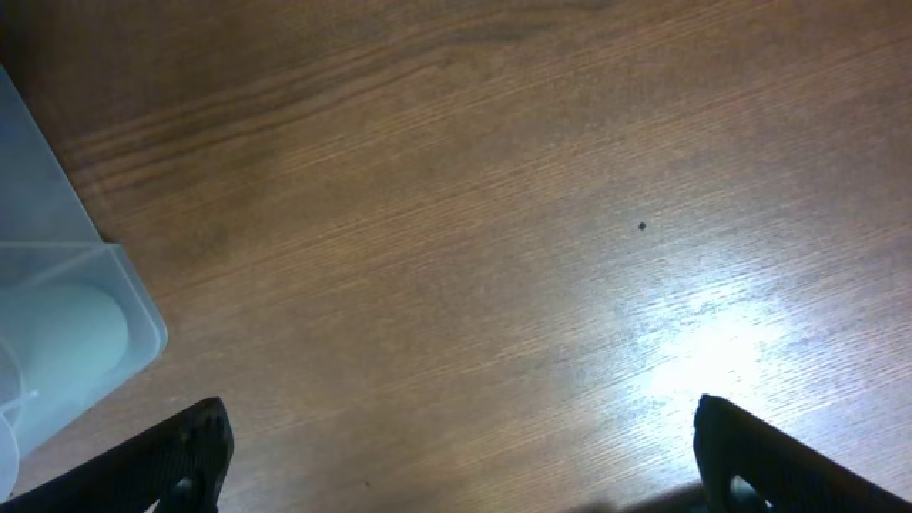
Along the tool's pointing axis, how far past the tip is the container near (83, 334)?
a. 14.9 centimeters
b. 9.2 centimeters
a. 14.9 centimeters
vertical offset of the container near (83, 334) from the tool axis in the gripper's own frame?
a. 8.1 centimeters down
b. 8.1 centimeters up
a. 8.1 centimeters down
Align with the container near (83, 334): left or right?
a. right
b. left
b. left
